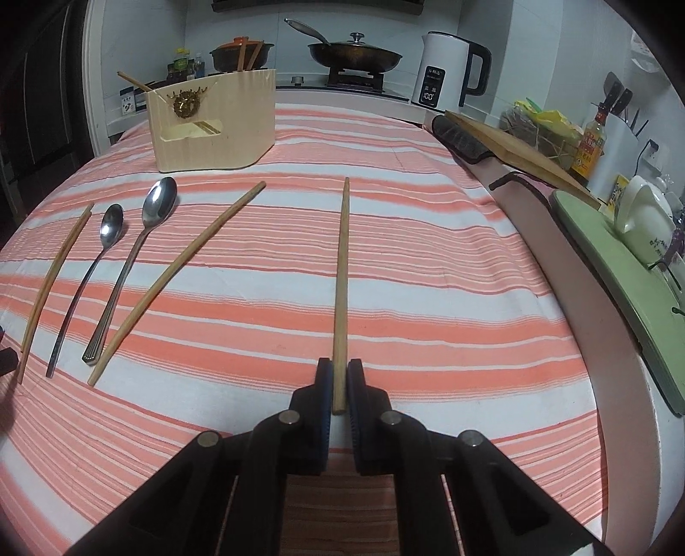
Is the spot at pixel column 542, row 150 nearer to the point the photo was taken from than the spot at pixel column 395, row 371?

no

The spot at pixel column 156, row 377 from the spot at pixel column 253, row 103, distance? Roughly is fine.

0.30 meters

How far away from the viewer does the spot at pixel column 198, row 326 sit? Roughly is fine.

0.14 meters

